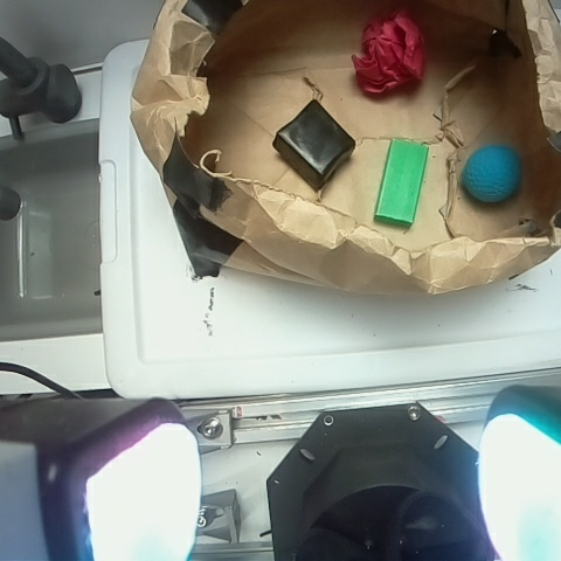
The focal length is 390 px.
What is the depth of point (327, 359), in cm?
29.3
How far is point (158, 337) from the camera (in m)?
0.30
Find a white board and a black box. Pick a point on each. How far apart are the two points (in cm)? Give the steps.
White board: pixel (368, 320), depth ≈ 29.5 cm
Black box: pixel (313, 143), depth ≈ 28.5 cm
Offset in the image plane ≈ 13.9 cm
Depth offset = 29.5 − 28.5 = 1.0 cm
Straight-line distance = √(offset in the image plane² + depth offset²) = √(13.9² + 1.0²) = 13.9 cm
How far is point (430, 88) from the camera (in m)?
0.31
